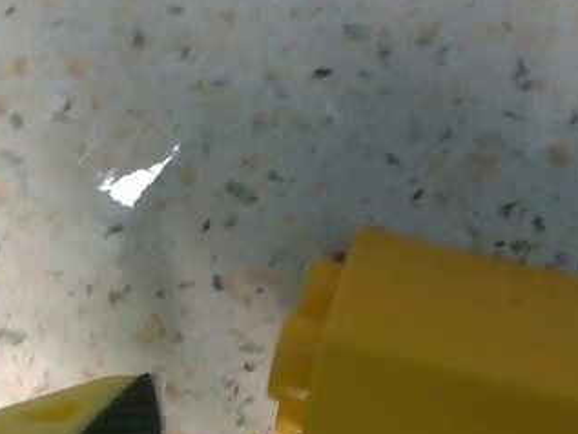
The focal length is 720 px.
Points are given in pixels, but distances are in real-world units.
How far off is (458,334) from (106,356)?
60mm

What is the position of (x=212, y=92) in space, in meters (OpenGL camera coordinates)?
(-0.010, 0.017, -0.096)

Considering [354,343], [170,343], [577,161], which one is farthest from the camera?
[170,343]

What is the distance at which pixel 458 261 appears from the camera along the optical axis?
91mm

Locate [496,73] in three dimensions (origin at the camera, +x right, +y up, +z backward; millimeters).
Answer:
(26, 18, -88)

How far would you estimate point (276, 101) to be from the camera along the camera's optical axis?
3.72 inches

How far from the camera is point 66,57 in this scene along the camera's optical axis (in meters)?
0.10

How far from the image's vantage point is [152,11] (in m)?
0.09

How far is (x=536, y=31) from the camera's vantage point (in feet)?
0.28

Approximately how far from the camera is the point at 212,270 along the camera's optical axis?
0.343ft

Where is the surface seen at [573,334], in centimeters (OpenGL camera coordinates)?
(3.1, -1.3, -7.6)

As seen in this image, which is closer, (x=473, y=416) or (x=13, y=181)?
(x=473, y=416)

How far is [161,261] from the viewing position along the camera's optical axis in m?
0.10

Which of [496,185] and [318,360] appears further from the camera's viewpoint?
[496,185]

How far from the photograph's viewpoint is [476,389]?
0.07 meters

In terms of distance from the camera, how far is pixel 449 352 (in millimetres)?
69

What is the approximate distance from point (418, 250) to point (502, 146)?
0.057 feet

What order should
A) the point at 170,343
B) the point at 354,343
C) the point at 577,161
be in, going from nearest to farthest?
the point at 354,343
the point at 577,161
the point at 170,343

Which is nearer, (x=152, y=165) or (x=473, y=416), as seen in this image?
(x=473, y=416)

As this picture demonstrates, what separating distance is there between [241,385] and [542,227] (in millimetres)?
50

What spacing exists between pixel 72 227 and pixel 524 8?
0.07 meters

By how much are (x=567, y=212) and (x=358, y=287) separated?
0.108ft

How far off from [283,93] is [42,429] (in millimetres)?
47
